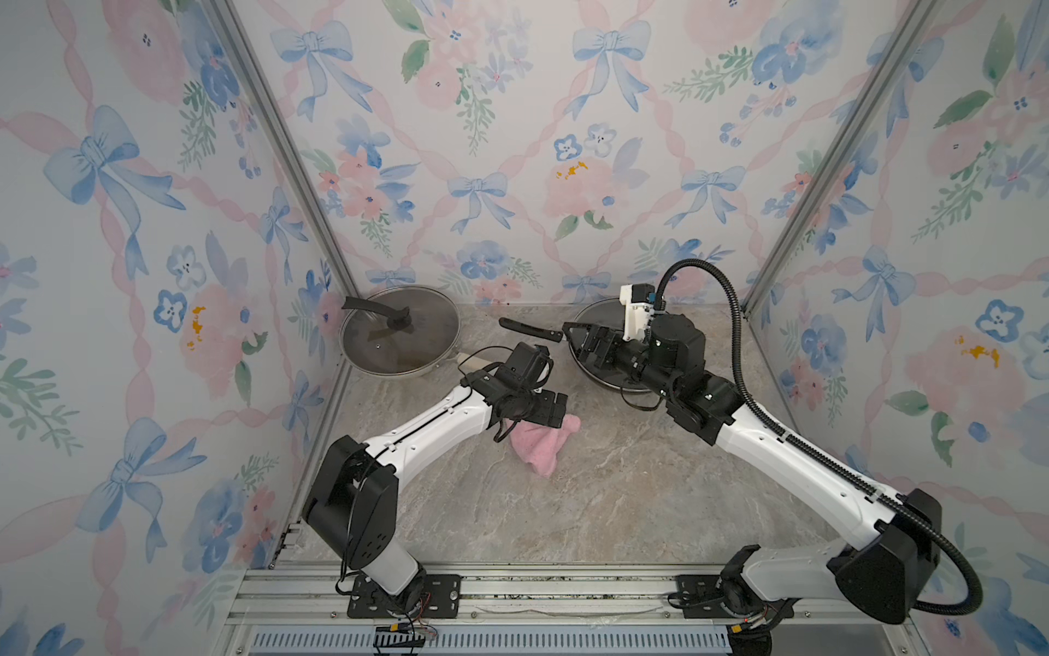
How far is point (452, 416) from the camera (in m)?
0.55
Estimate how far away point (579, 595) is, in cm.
77.3
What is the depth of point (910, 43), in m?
0.72
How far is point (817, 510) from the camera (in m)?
0.46
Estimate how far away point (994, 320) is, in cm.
59.6
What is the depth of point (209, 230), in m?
0.68
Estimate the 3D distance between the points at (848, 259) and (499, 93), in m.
0.83
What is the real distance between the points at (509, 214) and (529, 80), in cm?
30.3
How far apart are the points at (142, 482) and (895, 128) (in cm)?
138.7
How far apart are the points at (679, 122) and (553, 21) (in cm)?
32.4
